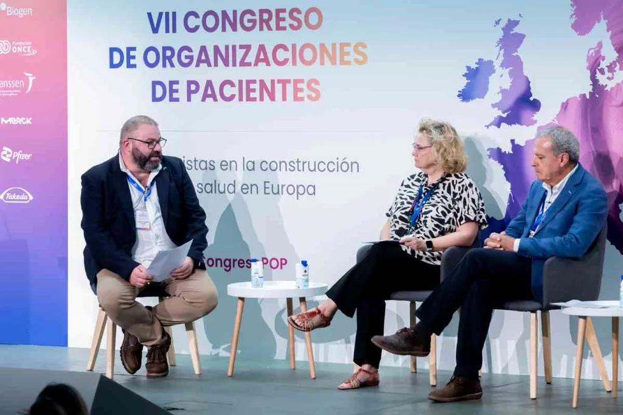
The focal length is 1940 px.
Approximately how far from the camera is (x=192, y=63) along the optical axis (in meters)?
12.3

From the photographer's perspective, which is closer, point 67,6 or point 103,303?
point 103,303

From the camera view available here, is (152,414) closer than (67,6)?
Yes

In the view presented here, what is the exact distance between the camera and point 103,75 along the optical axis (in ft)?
41.5

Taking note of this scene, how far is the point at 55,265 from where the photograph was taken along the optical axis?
12.9m

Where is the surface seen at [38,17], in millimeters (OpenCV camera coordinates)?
(-1810, -1257, 12841)

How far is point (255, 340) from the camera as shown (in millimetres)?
12134

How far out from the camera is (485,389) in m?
10.1

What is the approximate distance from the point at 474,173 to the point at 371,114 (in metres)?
0.78

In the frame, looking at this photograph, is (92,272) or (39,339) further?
(39,339)

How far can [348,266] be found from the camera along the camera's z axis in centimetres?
1176

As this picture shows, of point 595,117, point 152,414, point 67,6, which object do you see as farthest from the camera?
point 67,6

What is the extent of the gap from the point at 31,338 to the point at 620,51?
4.73 metres

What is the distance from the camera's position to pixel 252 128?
1205cm

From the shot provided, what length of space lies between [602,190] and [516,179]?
55.5 inches

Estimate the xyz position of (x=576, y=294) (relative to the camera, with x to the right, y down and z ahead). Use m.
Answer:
(1.31, 0.43, 9.57)

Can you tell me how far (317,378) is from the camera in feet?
35.2

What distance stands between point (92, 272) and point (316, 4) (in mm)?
2216

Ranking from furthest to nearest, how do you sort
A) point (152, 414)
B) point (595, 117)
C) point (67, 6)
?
1. point (67, 6)
2. point (595, 117)
3. point (152, 414)

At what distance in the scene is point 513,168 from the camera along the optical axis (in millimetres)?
10931

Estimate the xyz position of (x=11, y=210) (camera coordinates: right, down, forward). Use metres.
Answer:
(-2.02, 0.02, 13.00)

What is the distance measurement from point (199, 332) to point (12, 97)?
2086 mm

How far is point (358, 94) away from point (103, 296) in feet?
6.81
